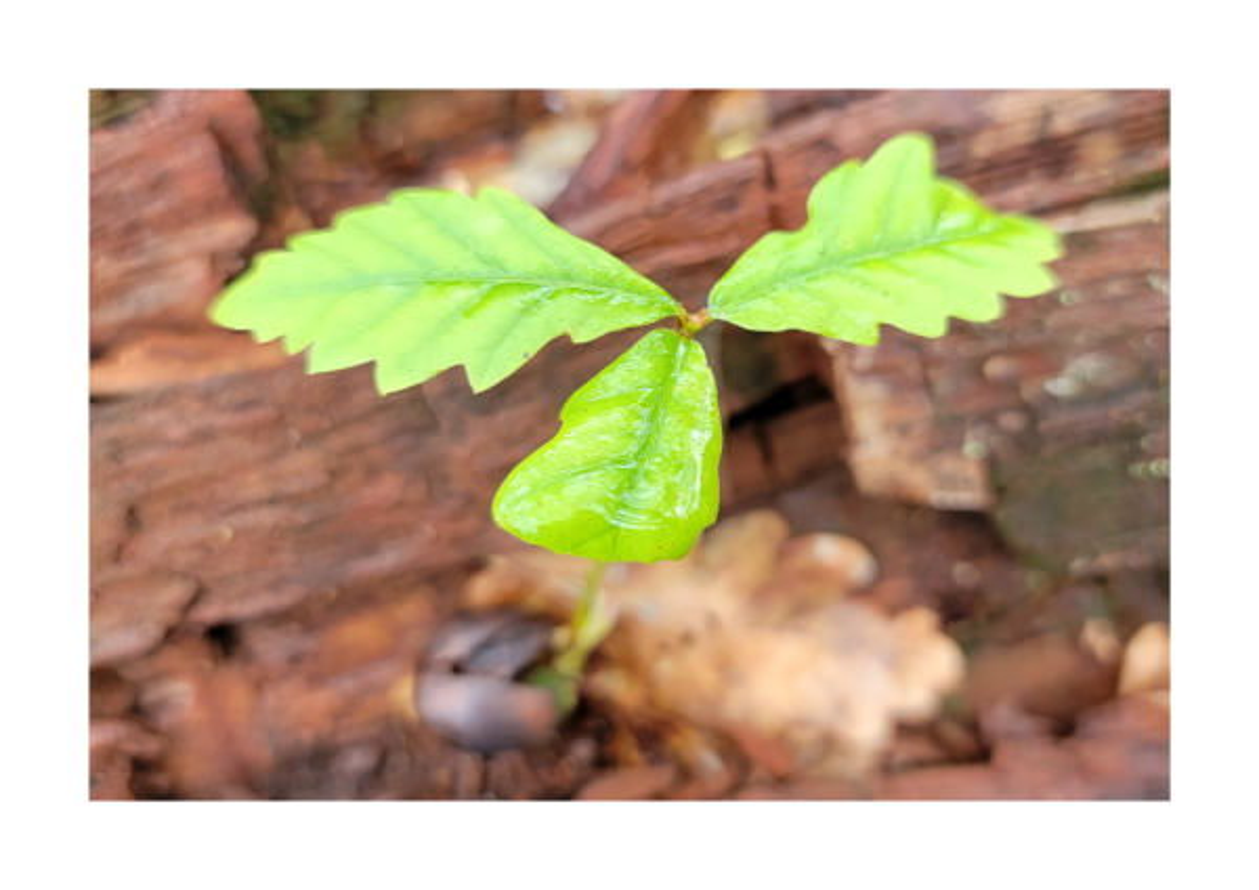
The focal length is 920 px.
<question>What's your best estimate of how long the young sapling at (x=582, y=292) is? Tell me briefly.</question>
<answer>Looks like 10.2cm.</answer>
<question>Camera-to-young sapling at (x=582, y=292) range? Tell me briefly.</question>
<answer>Looks like 11.4cm.</answer>
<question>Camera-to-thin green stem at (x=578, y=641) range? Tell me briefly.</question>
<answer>17.0cm from the camera.</answer>
